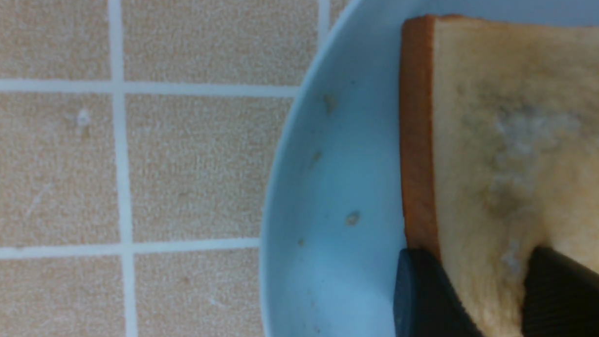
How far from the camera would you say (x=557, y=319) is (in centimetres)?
9.6

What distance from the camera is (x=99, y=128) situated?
0.340 ft

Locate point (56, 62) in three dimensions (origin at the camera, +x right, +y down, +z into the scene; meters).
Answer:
(-0.054, -0.024, 0.100)

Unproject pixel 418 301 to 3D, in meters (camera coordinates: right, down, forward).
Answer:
(0.025, 0.028, 0.091)

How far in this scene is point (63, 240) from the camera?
0.11 m

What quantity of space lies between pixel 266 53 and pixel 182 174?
36mm

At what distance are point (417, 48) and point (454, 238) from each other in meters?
0.04

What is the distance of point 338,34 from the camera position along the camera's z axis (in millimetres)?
100

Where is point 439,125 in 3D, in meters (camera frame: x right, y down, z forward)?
(0.031, -0.010, 0.099)

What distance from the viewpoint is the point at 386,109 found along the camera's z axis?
107 mm

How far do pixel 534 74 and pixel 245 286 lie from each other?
87mm

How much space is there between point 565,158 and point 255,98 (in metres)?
0.08

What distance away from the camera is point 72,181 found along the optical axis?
105mm

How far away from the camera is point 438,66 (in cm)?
9.6

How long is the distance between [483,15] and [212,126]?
0.07 metres

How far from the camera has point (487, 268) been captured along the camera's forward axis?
0.11 metres

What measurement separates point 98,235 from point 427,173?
3.15 inches

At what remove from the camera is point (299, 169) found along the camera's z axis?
102 mm
